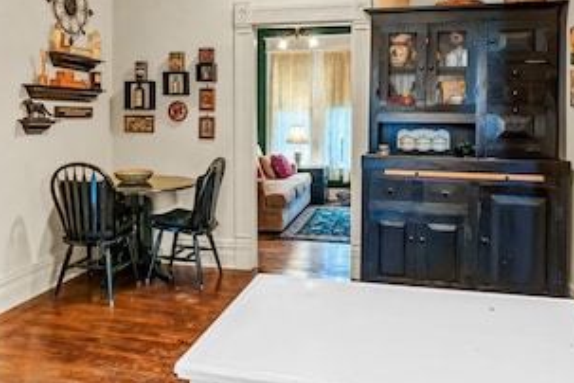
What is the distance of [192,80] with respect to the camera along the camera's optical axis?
4.83 meters

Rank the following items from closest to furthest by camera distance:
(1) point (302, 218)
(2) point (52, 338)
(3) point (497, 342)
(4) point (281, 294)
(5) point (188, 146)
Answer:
(3) point (497, 342), (4) point (281, 294), (2) point (52, 338), (5) point (188, 146), (1) point (302, 218)

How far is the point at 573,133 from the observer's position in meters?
3.82

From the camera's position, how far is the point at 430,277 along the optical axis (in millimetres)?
4099

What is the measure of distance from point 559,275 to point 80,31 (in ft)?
12.9

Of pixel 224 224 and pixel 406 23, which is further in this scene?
pixel 224 224

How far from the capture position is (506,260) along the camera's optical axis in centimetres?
396

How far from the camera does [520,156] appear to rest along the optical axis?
159 inches

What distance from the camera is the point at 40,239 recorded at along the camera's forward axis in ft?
13.5

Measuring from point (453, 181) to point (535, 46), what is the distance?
1.08m

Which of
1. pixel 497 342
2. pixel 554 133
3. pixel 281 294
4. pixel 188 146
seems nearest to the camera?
pixel 497 342

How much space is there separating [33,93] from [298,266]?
2571 millimetres

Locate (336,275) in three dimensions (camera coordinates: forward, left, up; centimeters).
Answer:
(481, -39, -67)

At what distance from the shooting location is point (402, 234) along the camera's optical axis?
4.10m

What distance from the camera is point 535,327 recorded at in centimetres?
133

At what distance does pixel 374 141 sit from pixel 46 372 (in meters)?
2.63

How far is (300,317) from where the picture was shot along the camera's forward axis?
4.39 ft

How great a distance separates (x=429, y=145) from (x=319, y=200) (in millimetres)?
4273

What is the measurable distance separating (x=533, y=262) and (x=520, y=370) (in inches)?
120

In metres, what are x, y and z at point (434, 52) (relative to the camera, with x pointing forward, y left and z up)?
(4.05, -1.05, 1.01)

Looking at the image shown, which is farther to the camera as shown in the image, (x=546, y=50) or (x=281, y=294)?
(x=546, y=50)

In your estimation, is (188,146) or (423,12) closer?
(423,12)

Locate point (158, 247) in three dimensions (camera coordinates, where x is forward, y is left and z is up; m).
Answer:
(4.58, 1.04, -0.43)
